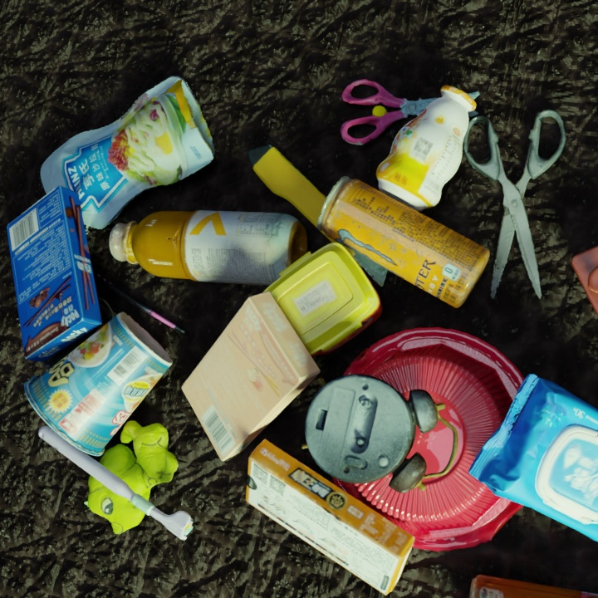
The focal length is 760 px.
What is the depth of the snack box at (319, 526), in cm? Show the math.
Edge pixels: (248, 462), (404, 567)
Physical size ≈ 16.1 cm
Size in pixels = √((404 - 248)² + (567 - 462)²) = 188 px
Depth = focal length · physical size / size in pixels = 760 · 16.1 / 188 = 65.1 cm
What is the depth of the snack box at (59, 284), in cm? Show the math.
Edge pixels: (42, 198), (64, 347)
Physical size ≈ 14.9 cm
Size in pixels = √((64 - 42)² + (347 - 198)²) = 151 px
Depth = focal length · physical size / size in pixels = 760 · 14.9 / 151 = 75.0 cm
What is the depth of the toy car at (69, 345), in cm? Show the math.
Edge pixels: (105, 299), (46, 366)
Physical size ≈ 9.0 cm
Size in pixels = √((105 - 46)² + (366 - 299)²) = 89 px
Depth = focal length · physical size / size in pixels = 760 · 9.0 / 89 = 76.9 cm
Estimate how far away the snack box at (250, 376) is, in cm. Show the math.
Edge pixels: (293, 327), (200, 422)
Physical size ≈ 11.6 cm
Size in pixels = √((293 - 200)² + (422 - 327)²) = 133 px
Depth = focal length · physical size / size in pixels = 760 · 11.6 / 133 = 66.3 cm
